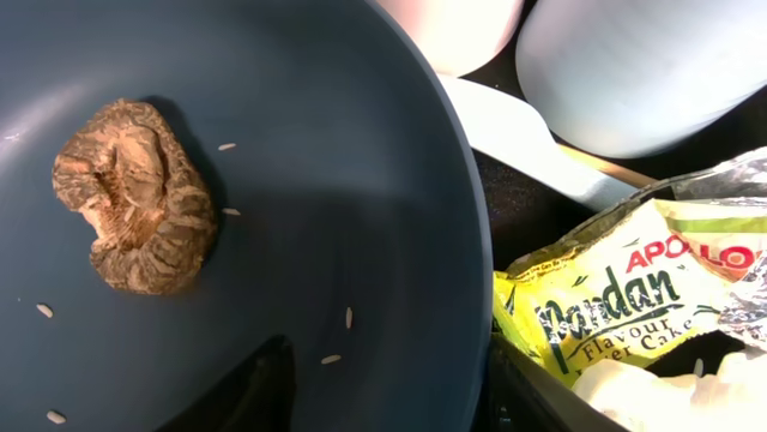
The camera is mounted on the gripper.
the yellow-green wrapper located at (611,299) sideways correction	0.070m to the right.
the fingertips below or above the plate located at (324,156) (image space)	Below.
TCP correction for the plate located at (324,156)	0.020m to the left, then 0.032m up.
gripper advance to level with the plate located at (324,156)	0.056m.
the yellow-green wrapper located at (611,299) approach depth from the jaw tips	0.025m.
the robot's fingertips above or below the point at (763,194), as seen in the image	Below.
